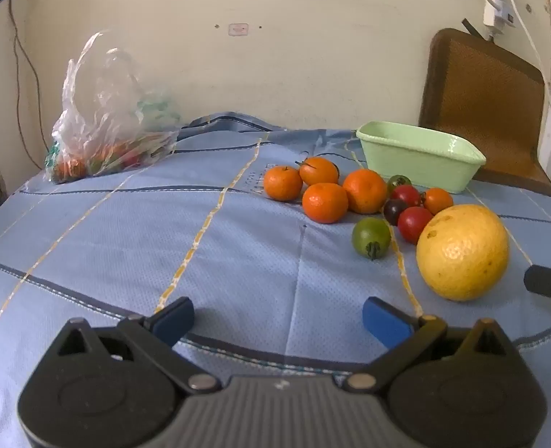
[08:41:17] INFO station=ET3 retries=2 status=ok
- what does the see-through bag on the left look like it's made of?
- thin clear plastic
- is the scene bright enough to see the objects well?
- yes, it's well lit
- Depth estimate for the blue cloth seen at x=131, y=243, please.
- approximately 0.202 metres
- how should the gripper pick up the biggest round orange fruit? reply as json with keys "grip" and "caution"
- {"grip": "close the jaws gently around its middle", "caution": "don't squeeze hard, it could bruise or roll away"}
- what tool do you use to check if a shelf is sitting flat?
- a spirit level
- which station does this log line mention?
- ET3
